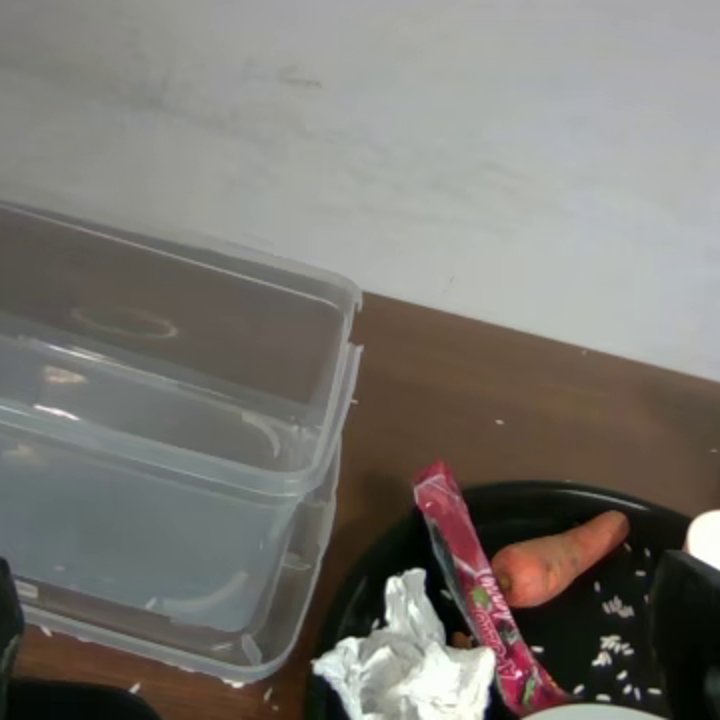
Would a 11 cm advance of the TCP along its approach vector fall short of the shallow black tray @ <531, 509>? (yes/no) Yes
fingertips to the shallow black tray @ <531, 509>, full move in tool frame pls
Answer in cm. Right 12 cm; down 18 cm; forward 24 cm
